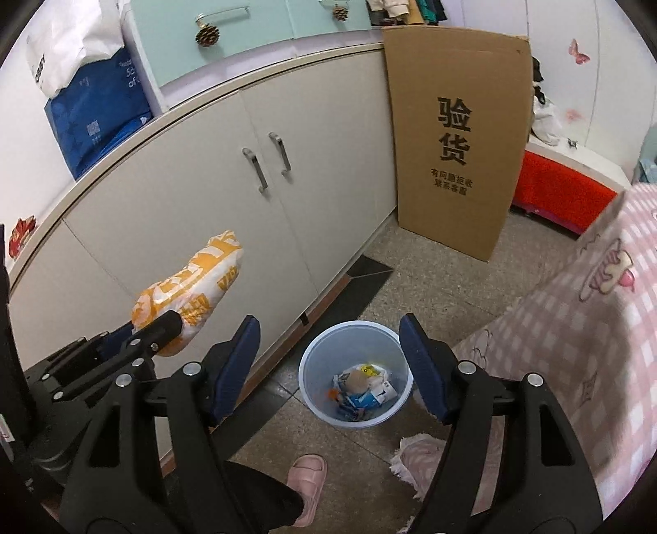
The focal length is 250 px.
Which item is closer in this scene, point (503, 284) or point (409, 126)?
point (409, 126)

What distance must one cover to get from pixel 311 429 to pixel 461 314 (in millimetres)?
615

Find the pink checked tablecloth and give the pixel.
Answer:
(575,336)

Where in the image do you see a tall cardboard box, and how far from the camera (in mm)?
[456,136], 642 mm

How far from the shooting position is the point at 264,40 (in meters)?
0.427

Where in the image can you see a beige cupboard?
(205, 173)

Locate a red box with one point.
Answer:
(558, 192)

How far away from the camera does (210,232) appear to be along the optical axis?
1.487 ft

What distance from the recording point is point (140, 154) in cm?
28.7

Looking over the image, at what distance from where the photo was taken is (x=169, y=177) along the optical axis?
346 millimetres

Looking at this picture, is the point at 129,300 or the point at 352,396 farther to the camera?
the point at 352,396

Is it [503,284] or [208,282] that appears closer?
[208,282]

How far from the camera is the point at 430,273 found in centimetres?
90.7

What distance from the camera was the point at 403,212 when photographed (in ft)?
3.371

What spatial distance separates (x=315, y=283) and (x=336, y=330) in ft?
0.879

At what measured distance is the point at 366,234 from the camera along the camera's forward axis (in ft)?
3.121

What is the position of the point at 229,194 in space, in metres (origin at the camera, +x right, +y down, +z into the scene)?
(-0.194, -0.113, 0.457)

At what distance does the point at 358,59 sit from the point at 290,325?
2.753 ft

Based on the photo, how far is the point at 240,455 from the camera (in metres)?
0.573

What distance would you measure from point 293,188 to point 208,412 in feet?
1.847

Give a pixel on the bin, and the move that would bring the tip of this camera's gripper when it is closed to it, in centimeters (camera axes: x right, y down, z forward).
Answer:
[306, 369], offset (-5.4, 22.5, 39.3)

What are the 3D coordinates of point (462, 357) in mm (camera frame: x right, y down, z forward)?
(189, 148, 302)
